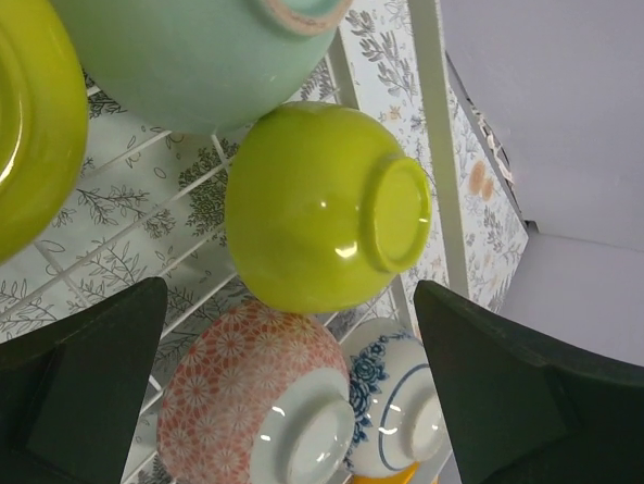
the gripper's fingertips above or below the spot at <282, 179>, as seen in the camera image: below
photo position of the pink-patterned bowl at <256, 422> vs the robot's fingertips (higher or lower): lower
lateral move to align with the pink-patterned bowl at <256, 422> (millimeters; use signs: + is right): -15
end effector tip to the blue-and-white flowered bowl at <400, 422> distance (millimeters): 174
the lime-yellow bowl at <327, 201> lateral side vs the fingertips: right
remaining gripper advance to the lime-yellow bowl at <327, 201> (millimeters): 40
